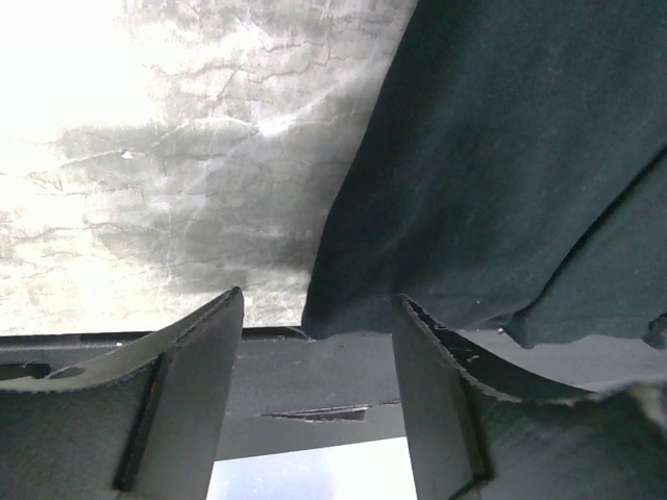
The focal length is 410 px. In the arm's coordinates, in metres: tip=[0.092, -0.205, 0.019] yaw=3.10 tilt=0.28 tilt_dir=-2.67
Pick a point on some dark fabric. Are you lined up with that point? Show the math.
Dark fabric: pixel (501, 200)
Going straight down, the gripper lands at: (309, 278)
Gap right in the picture ≈ 0.073 m
Gap up in the picture ≈ 0.027 m
Picture right, in the arm's axes = (cos(yaw), sin(yaw)) = (cos(3.10), sin(3.10)) = (-0.999, 0.042)
Picture up, in the arm's axes = (-sin(yaw), cos(yaw)) = (-0.042, -0.999)
Move = gap right * picture right + gap up * picture up = 0.073 * (-0.999, 0.042) + 0.027 * (-0.042, -0.999) = (-0.074, -0.024) m
Target = tip + move = (0.092, -0.205) + (-0.074, -0.024) = (0.018, -0.229) m
Distance to move = sqrt((-0.074)^2 + (-0.024)^2) = 0.078 m
Lined up (within 0.02 m)? 0.078 >= 0.02, so no
